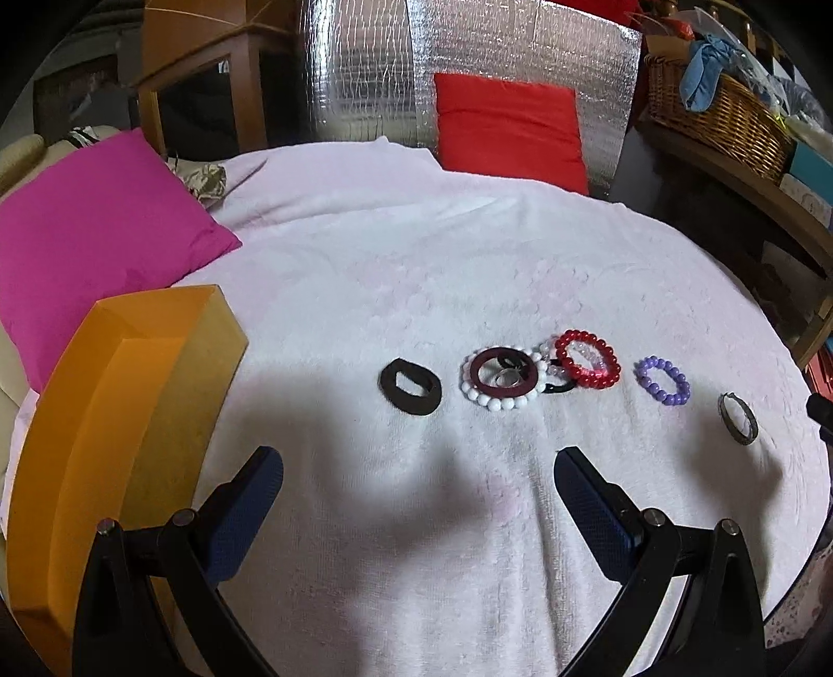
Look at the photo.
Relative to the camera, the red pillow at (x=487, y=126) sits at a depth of 63.4 centimeters.
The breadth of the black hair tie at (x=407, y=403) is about 4.7 centimeters.
